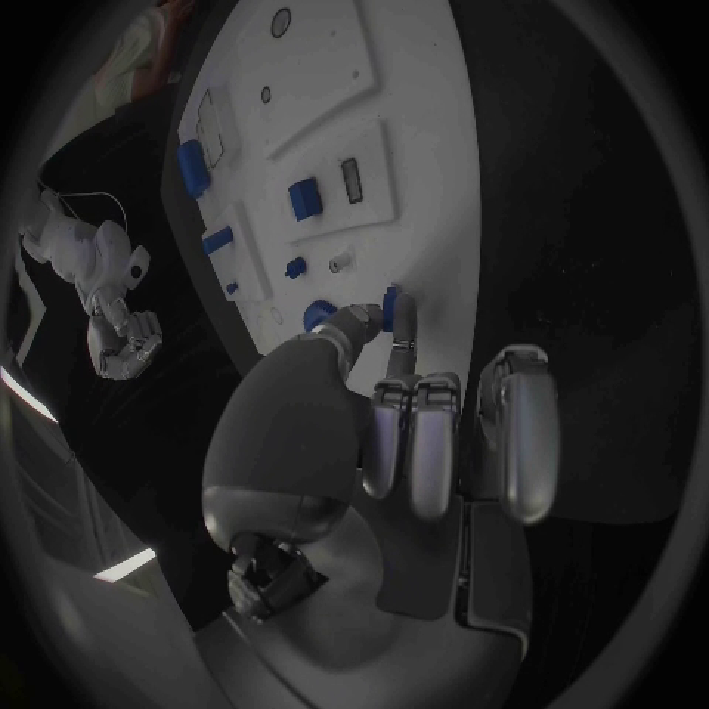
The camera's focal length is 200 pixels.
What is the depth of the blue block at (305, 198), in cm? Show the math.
Physical size ≈ 2.1 cm
Opposite edges: (300, 183), (311, 215)
Apparent size = √((311 − 300)² + (215 − 183)²) = 34 px
Distance = focal length × physical size / apparent size = 200 × 2.1 / 34 = 12.4 cm
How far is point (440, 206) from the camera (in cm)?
10.2
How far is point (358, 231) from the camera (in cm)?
14.1
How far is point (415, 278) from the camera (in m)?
0.138
